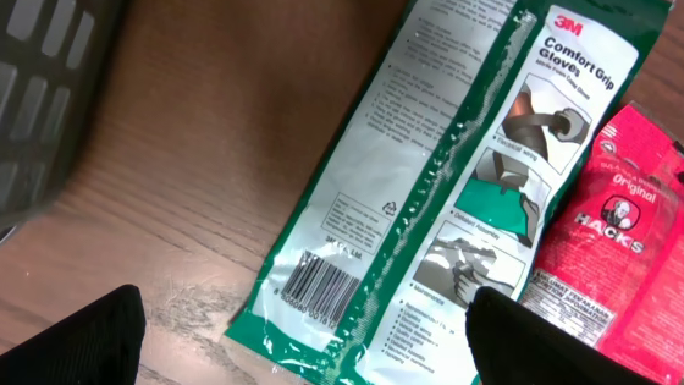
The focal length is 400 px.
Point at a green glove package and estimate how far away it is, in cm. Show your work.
Position in the image: (527, 33)
Edge pixels: (350, 112), (546, 220)
Size in the image = sqrt((546 - 350)**2 + (220 - 112)**2) = 224 px
Physical size ~ 12.6 cm
Distance = focal length * physical size / size in the image = 400 * 12.6 / 224 = 22.5 cm
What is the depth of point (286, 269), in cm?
22.4
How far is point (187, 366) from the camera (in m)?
0.232
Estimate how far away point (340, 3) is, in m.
0.236
